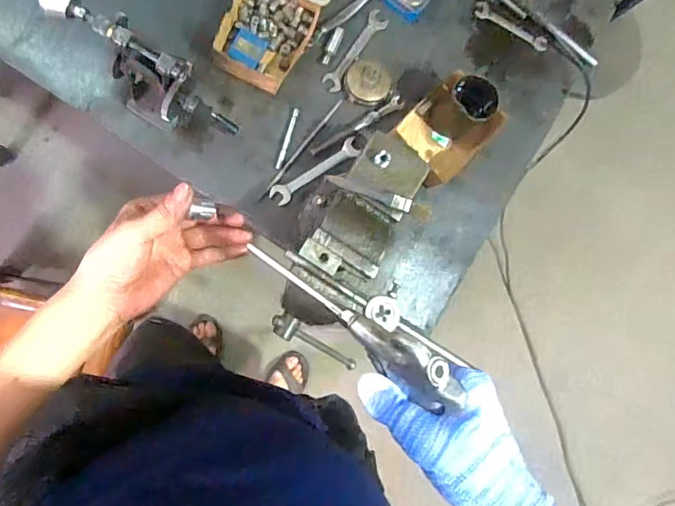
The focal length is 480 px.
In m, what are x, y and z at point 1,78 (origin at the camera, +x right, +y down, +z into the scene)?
(-0.974, -0.505, 1.263)

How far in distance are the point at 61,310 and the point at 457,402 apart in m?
0.27

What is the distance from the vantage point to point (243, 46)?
0.77m

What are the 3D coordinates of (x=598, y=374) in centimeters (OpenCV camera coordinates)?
(78.3, 35.8, 161.5)

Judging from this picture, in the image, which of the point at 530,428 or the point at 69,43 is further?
the point at 530,428

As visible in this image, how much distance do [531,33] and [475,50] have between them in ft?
0.36

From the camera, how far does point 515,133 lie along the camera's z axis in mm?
845

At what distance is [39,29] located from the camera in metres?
0.71

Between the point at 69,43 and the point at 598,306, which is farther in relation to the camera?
the point at 598,306

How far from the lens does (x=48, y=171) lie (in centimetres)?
124.7

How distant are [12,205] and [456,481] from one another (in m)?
1.36

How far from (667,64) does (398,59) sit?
1.75 metres

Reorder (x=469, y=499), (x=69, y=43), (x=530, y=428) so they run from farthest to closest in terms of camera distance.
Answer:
(x=530, y=428) → (x=69, y=43) → (x=469, y=499)

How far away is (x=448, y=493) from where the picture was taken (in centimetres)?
32.0

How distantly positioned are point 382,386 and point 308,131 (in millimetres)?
555

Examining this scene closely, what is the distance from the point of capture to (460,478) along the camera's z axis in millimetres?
315

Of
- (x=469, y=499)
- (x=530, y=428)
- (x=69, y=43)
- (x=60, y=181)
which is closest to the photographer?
(x=469, y=499)

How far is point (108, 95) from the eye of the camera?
0.73m

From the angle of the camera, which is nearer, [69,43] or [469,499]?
[469,499]

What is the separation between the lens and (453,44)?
87.8 centimetres

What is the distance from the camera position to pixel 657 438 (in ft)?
5.36

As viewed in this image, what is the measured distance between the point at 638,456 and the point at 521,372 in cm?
45.6

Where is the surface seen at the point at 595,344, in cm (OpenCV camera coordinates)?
(78.9, 27.0, 163.1)
